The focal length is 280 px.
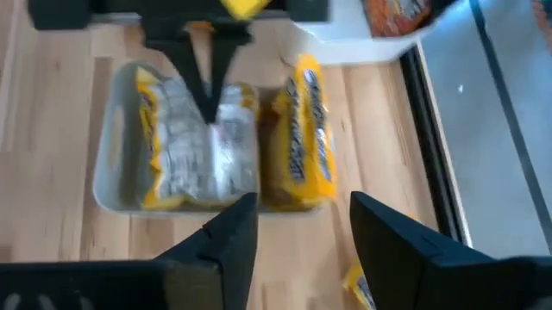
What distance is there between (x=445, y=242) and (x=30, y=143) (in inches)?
14.83

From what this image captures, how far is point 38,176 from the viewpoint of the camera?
0.283m

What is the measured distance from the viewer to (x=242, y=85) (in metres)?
0.279

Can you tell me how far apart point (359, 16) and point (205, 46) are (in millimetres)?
232

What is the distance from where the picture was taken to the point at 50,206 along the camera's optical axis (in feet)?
0.912

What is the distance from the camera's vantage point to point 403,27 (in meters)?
0.350

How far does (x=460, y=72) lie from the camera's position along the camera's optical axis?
5.276 feet

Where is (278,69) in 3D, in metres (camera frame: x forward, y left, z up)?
(0.371, 0.005, 0.114)

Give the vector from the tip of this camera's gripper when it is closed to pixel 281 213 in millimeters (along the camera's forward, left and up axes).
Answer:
(160, 11, -37)

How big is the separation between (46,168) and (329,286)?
326 mm

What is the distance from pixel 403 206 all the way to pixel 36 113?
17.19 inches

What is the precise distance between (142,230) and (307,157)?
19.1cm

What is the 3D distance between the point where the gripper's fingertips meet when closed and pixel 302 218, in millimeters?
224

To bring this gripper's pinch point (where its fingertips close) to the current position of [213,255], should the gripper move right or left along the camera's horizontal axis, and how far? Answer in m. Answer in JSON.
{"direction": "left", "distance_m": 0.025}

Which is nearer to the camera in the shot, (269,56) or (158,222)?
(158,222)

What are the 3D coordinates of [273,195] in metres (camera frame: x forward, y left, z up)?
(0.279, 0.008, -0.040)

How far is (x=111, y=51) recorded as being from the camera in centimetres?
33.2

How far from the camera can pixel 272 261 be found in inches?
12.09

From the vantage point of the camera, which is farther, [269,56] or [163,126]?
[269,56]

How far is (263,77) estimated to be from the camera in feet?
1.190

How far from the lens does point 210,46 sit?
188 millimetres

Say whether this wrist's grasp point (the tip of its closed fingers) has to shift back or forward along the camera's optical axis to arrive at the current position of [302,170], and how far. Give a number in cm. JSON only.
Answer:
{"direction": "forward", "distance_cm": 12.5}

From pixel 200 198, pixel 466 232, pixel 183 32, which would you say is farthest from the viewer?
pixel 466 232

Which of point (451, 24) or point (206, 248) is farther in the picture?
point (451, 24)

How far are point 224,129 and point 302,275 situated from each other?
0.598 ft

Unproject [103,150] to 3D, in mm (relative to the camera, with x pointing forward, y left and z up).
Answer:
(238, 153, 4)

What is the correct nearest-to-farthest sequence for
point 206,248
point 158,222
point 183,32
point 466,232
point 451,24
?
point 206,248 → point 183,32 → point 158,222 → point 466,232 → point 451,24
